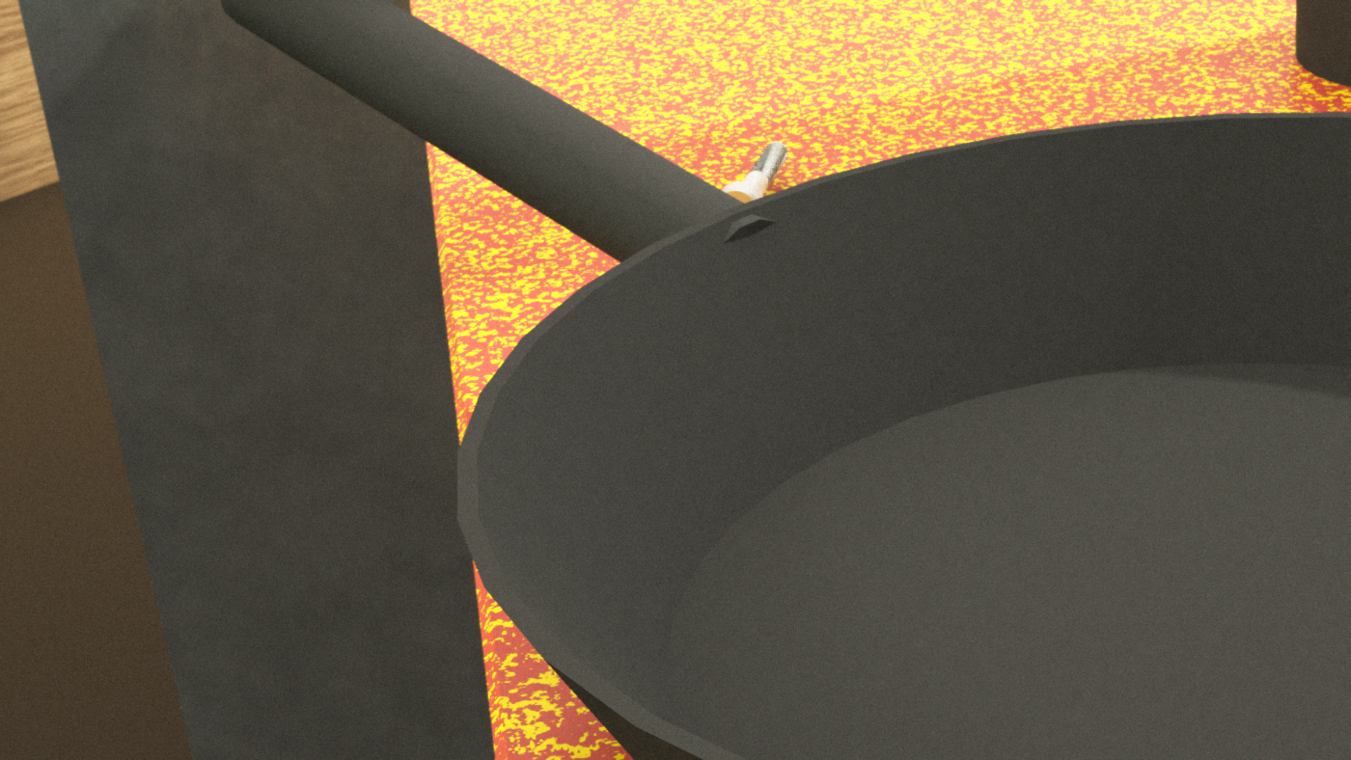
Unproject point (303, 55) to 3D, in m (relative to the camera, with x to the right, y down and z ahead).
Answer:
(-0.083, -0.072, 0.504)

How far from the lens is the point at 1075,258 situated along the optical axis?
0.436 meters

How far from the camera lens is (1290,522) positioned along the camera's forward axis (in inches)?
14.80

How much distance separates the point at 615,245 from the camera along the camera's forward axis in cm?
43.4

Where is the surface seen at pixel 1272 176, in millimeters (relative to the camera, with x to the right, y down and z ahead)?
(115, -39, 434)

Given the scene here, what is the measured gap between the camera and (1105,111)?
1.912 feet

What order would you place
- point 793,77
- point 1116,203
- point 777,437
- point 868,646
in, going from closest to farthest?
point 868,646 → point 777,437 → point 1116,203 → point 793,77

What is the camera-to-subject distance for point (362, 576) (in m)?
1.542

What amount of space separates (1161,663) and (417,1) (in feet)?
1.545

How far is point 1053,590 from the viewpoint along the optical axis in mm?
364

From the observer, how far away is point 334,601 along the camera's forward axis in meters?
1.547

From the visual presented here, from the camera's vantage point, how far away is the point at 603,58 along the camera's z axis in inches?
26.41

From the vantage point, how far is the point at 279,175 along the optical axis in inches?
55.84

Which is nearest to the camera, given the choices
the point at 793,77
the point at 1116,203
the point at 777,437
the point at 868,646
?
the point at 868,646

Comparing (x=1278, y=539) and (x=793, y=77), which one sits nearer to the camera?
(x=1278, y=539)

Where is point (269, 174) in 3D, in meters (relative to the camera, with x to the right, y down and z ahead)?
(-0.255, -0.129, 1.417)

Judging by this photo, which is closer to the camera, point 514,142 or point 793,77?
point 514,142

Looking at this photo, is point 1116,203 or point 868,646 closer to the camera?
point 868,646

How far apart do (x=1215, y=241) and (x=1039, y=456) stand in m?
0.063

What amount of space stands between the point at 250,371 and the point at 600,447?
112.7 cm

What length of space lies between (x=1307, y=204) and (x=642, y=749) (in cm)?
21.1

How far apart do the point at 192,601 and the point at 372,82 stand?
1102 mm

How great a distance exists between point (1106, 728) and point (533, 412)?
4.04 inches
